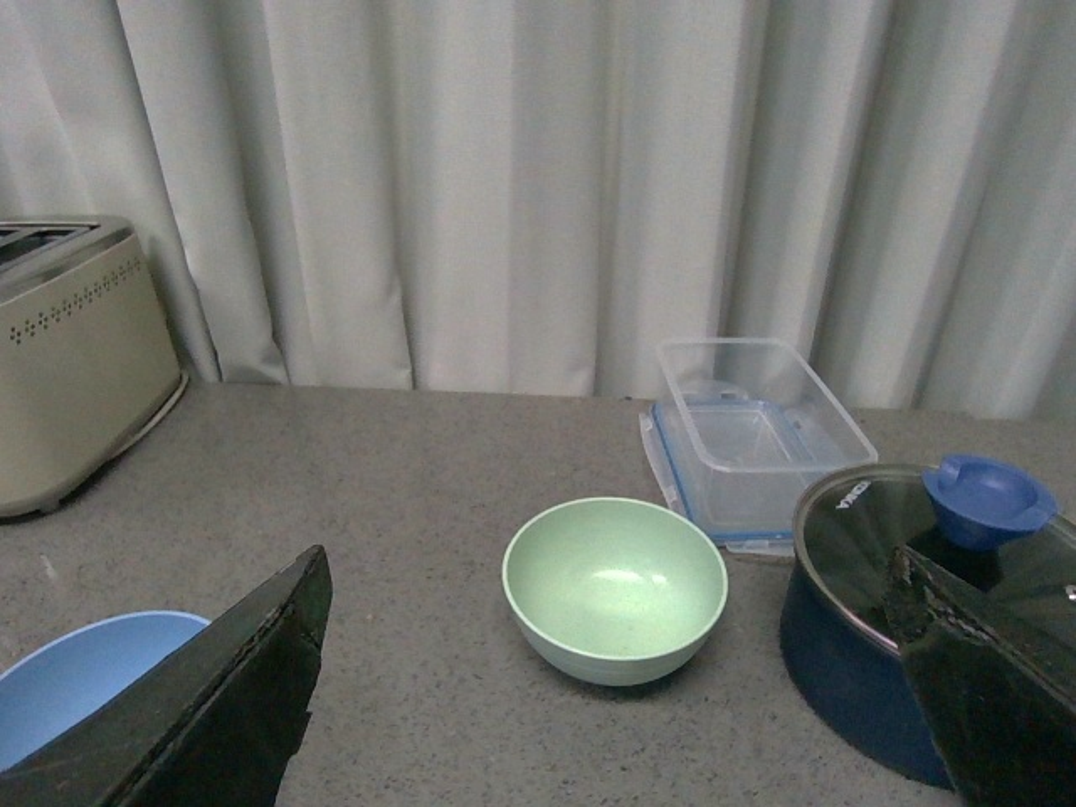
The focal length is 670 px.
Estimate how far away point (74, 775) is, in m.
0.062
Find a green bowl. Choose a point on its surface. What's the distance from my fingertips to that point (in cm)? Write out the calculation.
Where the fingertips would meet: pixel (591, 562), depth ≈ 10.0 cm
Green bowl: pixel (614, 580), depth ≈ 45.9 cm
Forward = object depth - fingertip depth = 45.9 - 10.0 = 35.9 cm
Right of the fingertips ≈ 4.4 cm
Down from the fingertips ≈ 9.3 cm
Total distance = √(forward² + right² + down²) = √(35.9² + 4.4² + 9.3²) = 37.3 cm
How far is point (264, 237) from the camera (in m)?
0.654
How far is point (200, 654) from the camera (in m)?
0.077
